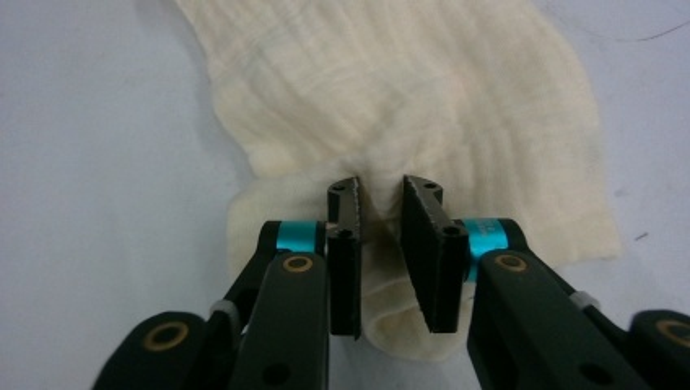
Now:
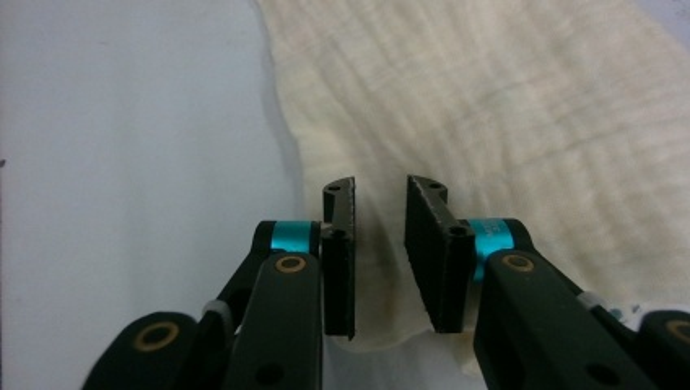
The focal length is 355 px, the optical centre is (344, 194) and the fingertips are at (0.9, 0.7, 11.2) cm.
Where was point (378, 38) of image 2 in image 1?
[302, 42]
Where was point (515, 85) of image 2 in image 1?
[431, 84]
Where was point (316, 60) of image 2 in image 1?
[245, 70]
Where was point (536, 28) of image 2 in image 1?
[447, 28]
